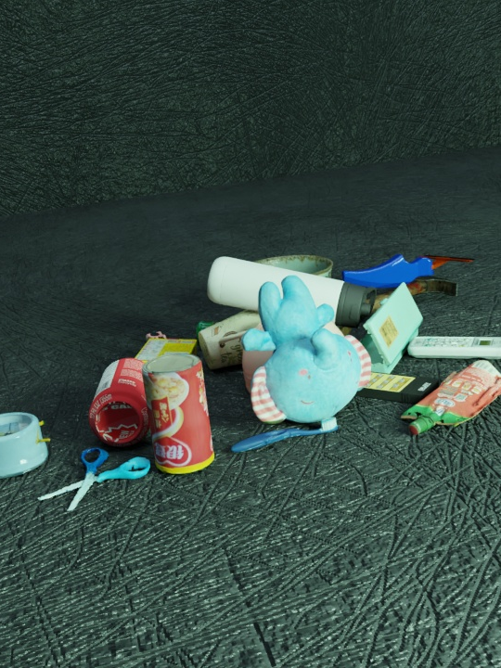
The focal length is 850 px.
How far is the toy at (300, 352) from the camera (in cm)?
101.9
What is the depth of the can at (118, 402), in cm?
106.9
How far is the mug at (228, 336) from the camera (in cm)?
123.3
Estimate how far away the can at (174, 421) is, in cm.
94.4
